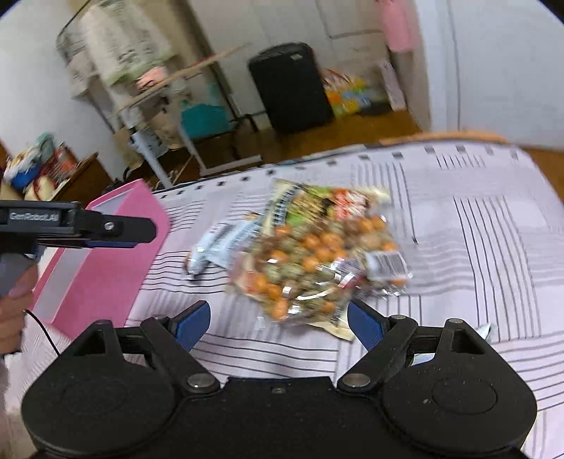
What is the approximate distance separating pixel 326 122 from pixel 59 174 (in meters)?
1.612

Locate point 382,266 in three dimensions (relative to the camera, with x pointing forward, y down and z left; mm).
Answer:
(214, 19, -91)

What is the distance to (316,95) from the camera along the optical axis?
52.08 inches

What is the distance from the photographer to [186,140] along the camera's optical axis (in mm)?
1302

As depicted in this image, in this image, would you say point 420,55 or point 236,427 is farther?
point 420,55

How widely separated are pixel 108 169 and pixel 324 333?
2.025m

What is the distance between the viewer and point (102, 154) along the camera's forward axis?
1.567 meters

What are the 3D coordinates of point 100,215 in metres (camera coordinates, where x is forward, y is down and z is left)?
(0.145, -0.020, 0.117)

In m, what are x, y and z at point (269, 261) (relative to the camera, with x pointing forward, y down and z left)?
(0.246, 0.015, 0.007)

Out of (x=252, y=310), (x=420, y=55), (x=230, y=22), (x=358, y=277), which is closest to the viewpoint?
(x=358, y=277)

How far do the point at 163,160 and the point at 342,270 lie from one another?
1956mm

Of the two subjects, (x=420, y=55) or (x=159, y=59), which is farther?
(x=159, y=59)

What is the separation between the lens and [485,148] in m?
0.310

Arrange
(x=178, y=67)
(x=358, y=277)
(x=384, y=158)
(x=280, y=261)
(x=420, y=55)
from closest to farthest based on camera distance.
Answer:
(x=358, y=277) → (x=280, y=261) → (x=384, y=158) → (x=420, y=55) → (x=178, y=67)

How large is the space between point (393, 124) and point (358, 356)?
1.446 metres

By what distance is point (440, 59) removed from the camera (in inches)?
28.42

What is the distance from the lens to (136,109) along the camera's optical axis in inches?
48.00

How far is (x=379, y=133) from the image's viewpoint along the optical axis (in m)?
1.250

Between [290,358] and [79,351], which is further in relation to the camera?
[290,358]

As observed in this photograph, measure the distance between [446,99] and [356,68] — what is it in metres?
0.724

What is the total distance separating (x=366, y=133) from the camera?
4.227 feet

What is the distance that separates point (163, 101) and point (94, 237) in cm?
130.2

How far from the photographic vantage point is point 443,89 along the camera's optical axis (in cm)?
82.1
